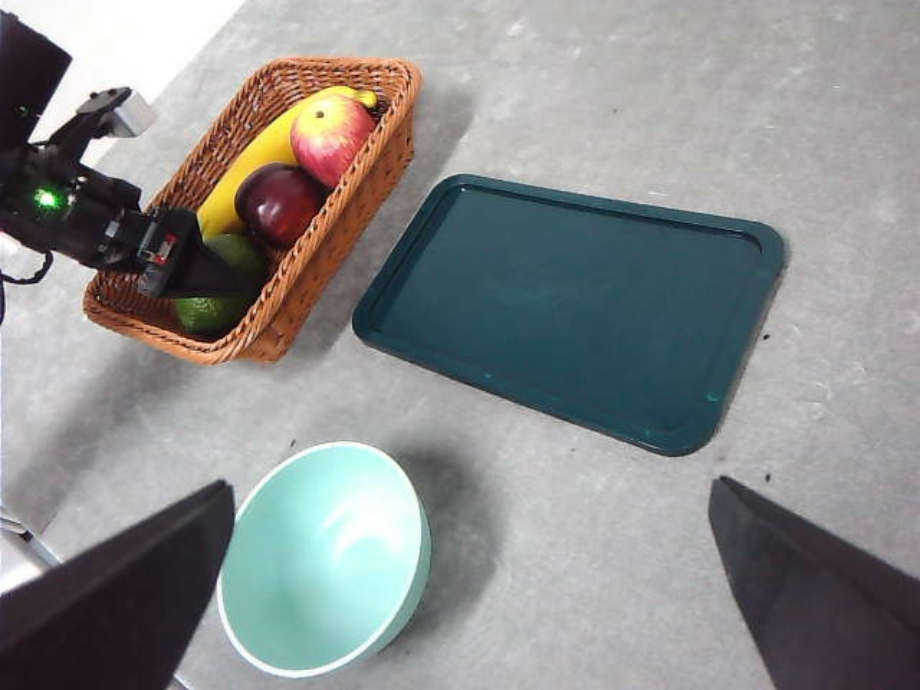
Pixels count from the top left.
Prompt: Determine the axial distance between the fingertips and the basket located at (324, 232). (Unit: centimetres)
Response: 35.3 cm

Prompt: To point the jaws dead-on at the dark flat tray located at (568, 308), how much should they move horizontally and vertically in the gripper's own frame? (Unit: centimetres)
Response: Right: 6.4 cm / down: 6.1 cm

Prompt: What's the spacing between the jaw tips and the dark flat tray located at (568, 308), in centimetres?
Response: 31.5 cm

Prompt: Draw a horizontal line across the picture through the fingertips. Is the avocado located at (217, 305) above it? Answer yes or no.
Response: Yes

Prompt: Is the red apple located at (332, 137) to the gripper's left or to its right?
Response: Left

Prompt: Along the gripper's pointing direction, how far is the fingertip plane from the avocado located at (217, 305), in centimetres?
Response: 34.5 cm

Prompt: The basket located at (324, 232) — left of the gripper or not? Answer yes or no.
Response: Yes

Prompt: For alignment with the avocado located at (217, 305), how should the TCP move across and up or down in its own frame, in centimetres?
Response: Left: 18.4 cm / down: 7.3 cm

